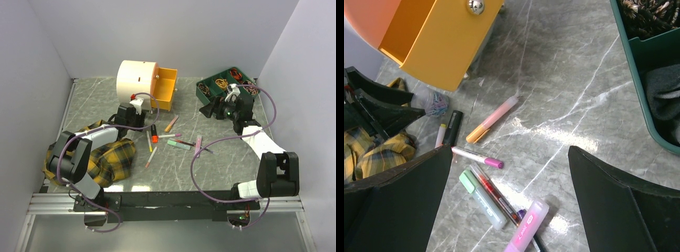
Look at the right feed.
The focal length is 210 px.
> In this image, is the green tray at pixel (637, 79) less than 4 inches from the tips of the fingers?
no
